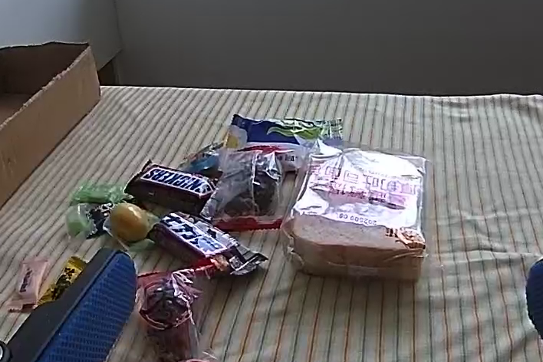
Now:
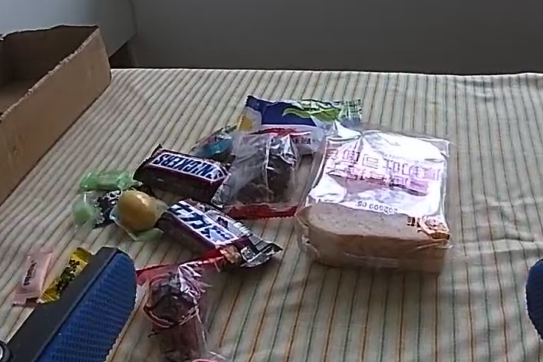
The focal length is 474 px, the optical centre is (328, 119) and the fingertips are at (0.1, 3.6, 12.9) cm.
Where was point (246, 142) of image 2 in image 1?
[232, 159]
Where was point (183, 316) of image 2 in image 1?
[177, 319]
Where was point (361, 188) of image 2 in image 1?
[342, 201]
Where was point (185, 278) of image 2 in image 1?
[178, 284]
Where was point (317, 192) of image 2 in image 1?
[301, 206]
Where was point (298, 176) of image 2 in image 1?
[283, 190]
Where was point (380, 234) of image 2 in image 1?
[361, 244]
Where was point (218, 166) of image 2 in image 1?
[206, 181]
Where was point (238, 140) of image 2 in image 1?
[225, 157]
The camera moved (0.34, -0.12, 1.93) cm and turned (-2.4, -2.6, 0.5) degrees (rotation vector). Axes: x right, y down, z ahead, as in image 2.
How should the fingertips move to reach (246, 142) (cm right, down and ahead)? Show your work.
Same point in image 1: (232, 159)
Lens distortion: too large to triangulate
Depth: about 34.0 cm
Right of the camera = (x - centre x) * depth / focal length = (246 - 328) * 34.0 / 474 = -5.9 cm
Down from the camera = (y - centre y) * depth / focal length = (142 - 119) * 34.0 / 474 = 1.6 cm
Offset = (right, down, depth) - fingertips = (-5.9, 1.6, 34.0) - (0.1, 3.6, 12.9) = (-6.0, -2.0, 21.1) cm
Between the fingers? no
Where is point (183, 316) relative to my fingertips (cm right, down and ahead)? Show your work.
Same point in image 1: (177, 319)
Lens distortion: too large to triangulate
Depth: about 20.3 cm
Right of the camera: about -6.8 cm
Down from the camera: about 9.3 cm
Offset = (right, down, depth) - fingertips = (-6.8, 9.3, 20.3) - (0.1, 3.6, 12.9) = (-6.9, 5.7, 7.4) cm
Between the fingers? no
